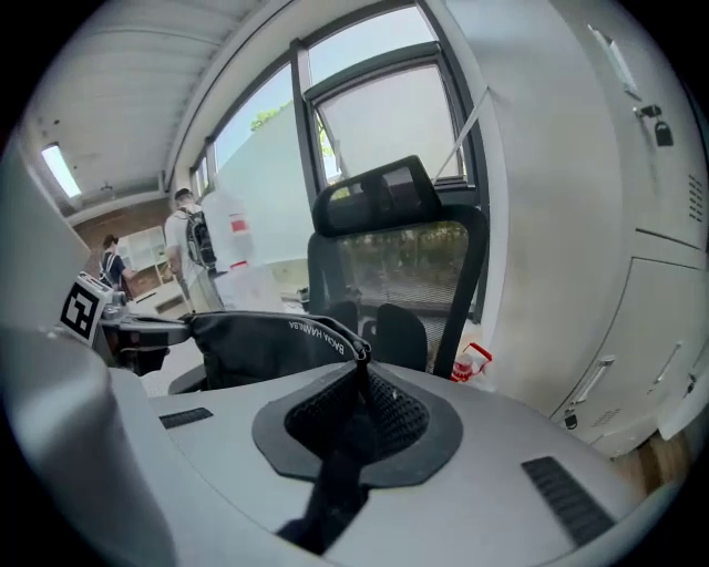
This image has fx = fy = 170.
point <420, 151> range from camera (meters): 0.78
point <451, 302> depth estimate (meters): 0.31
point <285, 215> to point <420, 151> straight line (meters): 1.04
point <285, 215> camera depth (meters): 1.20
direct distance point <378, 145>–point <456, 148> (meters): 0.65
point <274, 196> distance from lens (meters): 1.18
